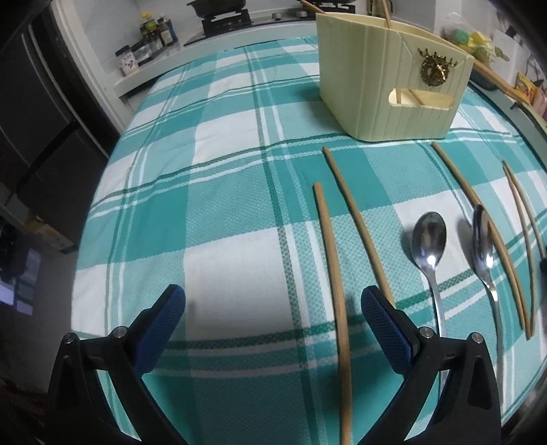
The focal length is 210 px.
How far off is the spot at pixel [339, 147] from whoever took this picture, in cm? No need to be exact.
19 cm

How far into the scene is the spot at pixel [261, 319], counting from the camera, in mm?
130 mm

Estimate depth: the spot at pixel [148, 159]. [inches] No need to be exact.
9 in

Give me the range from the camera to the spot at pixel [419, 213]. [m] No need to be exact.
0.15 m

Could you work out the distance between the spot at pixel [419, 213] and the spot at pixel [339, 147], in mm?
99 mm

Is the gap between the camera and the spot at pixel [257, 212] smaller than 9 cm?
nope

